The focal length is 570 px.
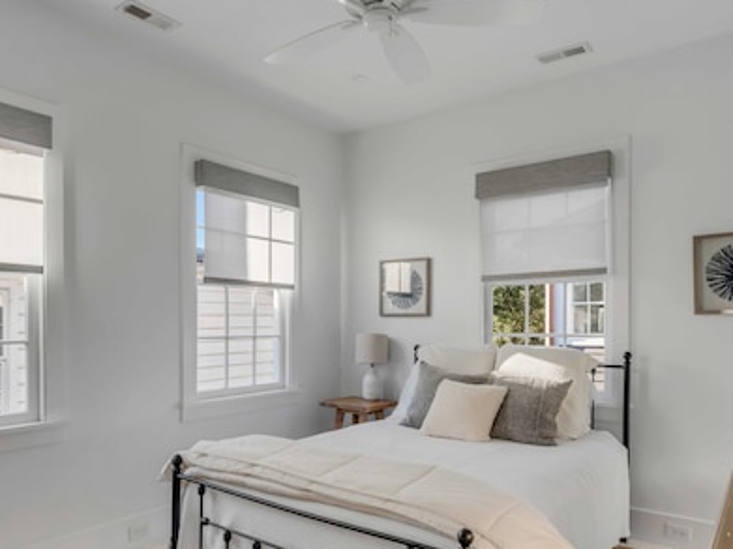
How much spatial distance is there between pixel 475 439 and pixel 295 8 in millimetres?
2438

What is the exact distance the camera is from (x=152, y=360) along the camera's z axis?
11.3 feet

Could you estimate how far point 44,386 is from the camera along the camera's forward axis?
9.57 ft

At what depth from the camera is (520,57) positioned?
3.61 m

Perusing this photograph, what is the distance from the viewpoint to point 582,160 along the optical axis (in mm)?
3706

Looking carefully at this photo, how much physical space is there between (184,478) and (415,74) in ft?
7.13

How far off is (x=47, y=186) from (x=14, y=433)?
1275 millimetres

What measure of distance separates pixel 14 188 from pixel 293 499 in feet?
6.95

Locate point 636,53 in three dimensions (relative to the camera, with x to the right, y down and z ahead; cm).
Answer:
(161, -131, 357)

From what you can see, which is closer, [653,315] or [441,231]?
[653,315]

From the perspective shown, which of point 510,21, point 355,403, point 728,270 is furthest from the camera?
point 355,403

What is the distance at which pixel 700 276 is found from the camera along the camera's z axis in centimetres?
331

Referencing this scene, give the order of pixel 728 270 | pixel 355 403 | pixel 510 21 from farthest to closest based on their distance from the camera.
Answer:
pixel 355 403
pixel 728 270
pixel 510 21

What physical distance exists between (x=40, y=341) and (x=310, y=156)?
2.52m

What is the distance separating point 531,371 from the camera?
3.28m

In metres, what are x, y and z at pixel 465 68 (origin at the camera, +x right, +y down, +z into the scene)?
(0.63, -1.29, 3.76)

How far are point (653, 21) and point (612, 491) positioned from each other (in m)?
2.49

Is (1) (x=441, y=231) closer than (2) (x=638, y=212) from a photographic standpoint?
No

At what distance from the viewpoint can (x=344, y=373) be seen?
15.9 feet

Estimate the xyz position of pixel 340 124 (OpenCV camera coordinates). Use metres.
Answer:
(-0.22, -1.21, 4.80)

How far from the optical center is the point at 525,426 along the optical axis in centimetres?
300

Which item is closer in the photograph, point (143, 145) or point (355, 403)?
point (143, 145)

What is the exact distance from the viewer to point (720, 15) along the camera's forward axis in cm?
317
